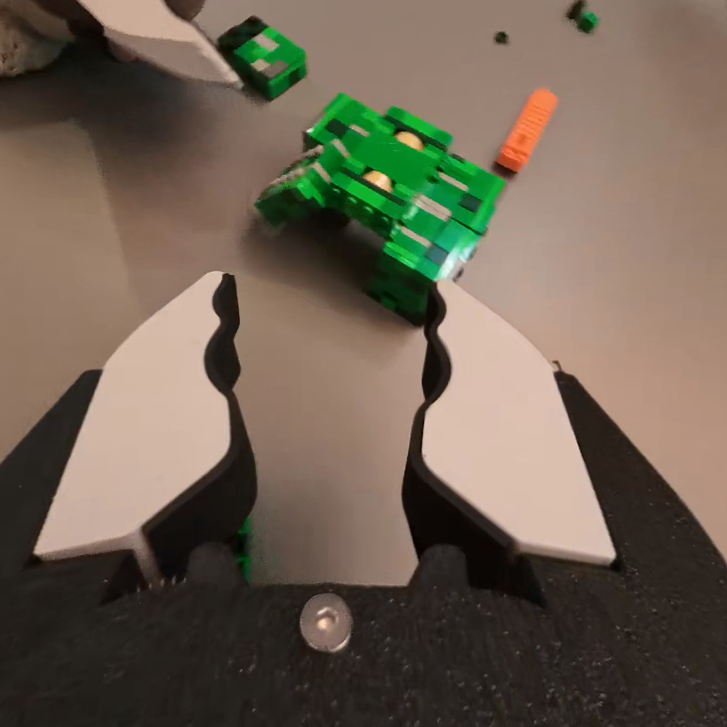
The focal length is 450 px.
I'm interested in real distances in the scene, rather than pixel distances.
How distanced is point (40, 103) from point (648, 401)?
386 millimetres

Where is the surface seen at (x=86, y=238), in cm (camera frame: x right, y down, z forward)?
(-15.2, -7.0, 22.8)

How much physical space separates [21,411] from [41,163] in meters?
0.14

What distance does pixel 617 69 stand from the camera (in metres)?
0.30

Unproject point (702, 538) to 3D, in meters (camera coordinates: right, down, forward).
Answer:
(0.046, 0.023, 0.069)

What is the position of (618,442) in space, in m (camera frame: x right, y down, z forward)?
(0.043, 0.012, 0.081)

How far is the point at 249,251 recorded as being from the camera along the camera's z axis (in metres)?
0.24

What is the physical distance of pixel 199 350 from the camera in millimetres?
93

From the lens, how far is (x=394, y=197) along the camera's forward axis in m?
0.18

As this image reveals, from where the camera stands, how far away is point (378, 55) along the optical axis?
283 mm

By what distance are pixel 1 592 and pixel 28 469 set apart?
0.02 metres

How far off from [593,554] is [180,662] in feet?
0.17

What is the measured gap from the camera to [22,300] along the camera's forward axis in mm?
215

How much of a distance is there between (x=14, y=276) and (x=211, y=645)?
0.816 ft

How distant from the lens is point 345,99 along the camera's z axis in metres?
0.21

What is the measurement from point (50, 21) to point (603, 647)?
32.8 centimetres

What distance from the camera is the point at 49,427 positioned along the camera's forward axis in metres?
0.08

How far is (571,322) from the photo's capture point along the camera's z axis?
247 mm
